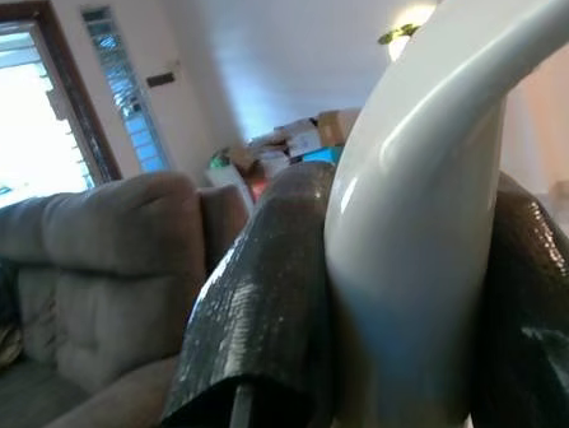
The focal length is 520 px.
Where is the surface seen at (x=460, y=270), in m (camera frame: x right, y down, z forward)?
(0.020, 0.006, 0.058)

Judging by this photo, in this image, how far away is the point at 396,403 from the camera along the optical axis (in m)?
0.067

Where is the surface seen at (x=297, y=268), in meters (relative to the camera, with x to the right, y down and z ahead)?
(0.002, 0.006, 0.060)

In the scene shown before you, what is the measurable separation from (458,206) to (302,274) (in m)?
0.019

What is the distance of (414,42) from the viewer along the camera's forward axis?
63 mm

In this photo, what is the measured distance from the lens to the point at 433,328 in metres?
0.061

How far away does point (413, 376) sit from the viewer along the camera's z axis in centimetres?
6.5

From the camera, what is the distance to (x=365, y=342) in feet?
0.208

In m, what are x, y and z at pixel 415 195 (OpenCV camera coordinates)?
(0.014, -0.002, 0.054)

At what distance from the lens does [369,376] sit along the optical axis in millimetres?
66

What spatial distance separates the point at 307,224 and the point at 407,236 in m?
0.014

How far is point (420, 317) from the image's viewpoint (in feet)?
0.198

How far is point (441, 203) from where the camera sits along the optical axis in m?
0.055

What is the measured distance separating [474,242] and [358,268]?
1.4 centimetres

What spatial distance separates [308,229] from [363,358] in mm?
17

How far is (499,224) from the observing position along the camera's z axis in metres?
0.063
